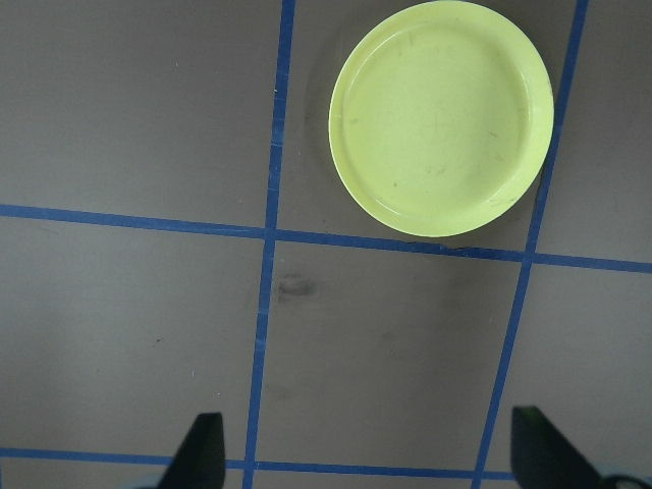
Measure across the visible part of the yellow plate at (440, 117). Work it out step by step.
True size: about 18.5 cm
Edges: (329, 118), (552, 118)
Size in pixels = 552 - 329 = 223 px
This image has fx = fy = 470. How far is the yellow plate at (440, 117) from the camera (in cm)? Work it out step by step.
Distance = focal length * true size / size in pixels = 470 * 18.5 / 223 = 39.0 cm
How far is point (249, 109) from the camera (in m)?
0.385
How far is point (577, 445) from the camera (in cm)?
49.3
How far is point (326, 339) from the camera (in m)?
0.442
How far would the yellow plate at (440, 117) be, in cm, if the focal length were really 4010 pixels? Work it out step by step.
Distance = focal length * true size / size in pixels = 4010 * 18.5 / 223 = 332.7 cm
